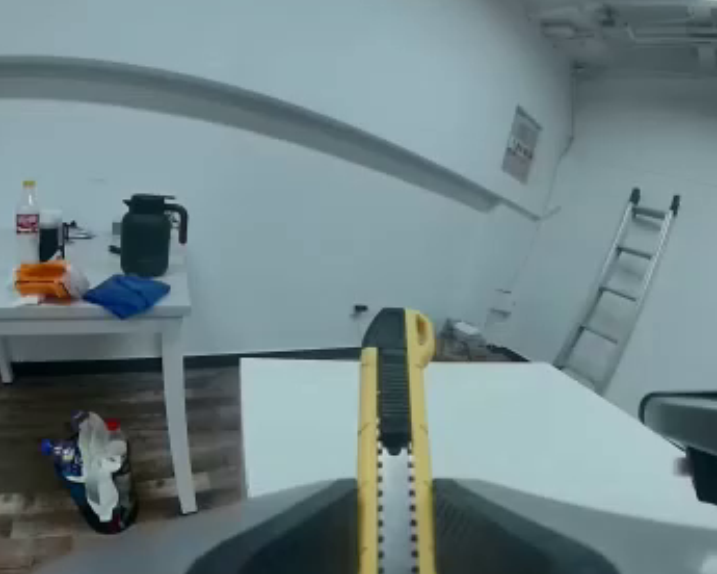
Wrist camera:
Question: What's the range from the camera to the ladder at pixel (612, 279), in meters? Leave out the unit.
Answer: 1.959

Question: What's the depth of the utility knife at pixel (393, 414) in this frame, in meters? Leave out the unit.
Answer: 0.121

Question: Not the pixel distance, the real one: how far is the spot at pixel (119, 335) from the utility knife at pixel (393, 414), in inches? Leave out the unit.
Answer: 70.6

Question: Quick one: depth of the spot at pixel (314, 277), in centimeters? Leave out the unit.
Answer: 184.0

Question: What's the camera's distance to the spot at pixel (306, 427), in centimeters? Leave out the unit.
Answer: 36.9

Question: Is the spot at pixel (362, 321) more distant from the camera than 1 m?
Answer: Yes

